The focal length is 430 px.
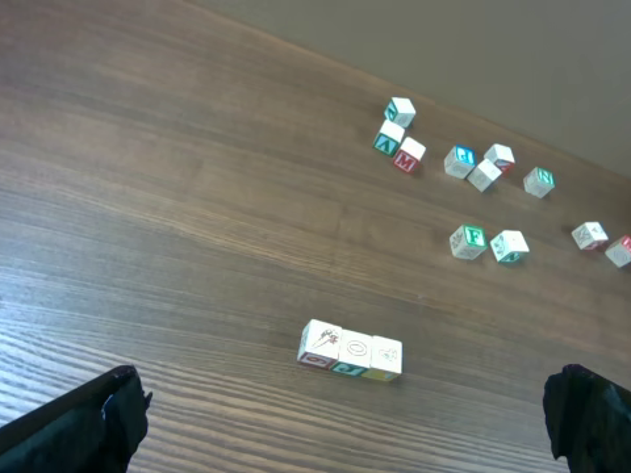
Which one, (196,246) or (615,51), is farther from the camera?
(615,51)

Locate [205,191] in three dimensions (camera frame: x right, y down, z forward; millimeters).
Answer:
(-112, -47, 452)

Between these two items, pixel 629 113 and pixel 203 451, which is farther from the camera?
pixel 629 113

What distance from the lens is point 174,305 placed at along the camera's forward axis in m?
0.379

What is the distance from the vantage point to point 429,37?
59.8 cm

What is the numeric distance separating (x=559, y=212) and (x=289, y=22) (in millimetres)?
489

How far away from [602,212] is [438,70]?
0.353m

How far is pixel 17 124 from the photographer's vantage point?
431 mm

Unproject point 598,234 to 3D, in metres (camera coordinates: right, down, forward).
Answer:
(0.402, -0.003, 0.570)

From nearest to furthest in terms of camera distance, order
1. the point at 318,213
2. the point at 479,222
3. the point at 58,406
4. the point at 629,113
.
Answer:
1. the point at 58,406
2. the point at 318,213
3. the point at 479,222
4. the point at 629,113

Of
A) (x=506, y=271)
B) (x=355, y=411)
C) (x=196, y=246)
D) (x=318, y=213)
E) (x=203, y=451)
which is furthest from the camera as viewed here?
(x=506, y=271)

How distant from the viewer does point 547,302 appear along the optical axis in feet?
1.674

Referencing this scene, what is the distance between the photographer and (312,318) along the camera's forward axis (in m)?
0.408

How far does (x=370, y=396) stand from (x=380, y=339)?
0.172 ft

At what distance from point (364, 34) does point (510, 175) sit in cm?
30.2

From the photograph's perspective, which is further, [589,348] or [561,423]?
[589,348]

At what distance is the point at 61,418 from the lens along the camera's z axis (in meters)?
0.073

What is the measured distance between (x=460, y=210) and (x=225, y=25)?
16.51 inches

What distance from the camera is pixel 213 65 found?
22.07 inches

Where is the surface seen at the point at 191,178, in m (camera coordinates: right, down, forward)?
(-0.128, -0.061, 0.456)

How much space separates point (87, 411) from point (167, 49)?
0.562 metres

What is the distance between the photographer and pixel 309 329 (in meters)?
0.369

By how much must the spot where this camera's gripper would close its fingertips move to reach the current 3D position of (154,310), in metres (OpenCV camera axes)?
(-0.142, 0.029, 0.276)

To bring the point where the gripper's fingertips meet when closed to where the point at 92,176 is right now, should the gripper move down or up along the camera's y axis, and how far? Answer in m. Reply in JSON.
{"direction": "up", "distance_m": 0.091}

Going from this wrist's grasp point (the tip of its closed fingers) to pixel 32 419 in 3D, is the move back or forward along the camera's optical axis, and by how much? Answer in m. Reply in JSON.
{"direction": "back", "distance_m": 0.024}

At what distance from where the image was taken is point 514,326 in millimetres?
475

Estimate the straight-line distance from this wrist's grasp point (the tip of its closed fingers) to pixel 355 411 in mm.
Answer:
304
